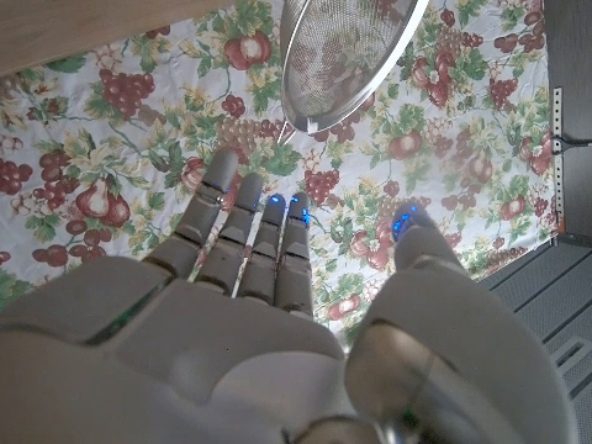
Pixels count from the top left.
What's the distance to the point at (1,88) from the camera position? 45.4 cm
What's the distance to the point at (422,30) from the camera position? 67.1 cm
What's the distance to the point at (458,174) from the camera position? 75.2 cm
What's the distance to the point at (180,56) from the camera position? 52.5 cm
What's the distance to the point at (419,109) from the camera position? 69.1 cm
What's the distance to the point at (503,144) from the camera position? 78.8 cm
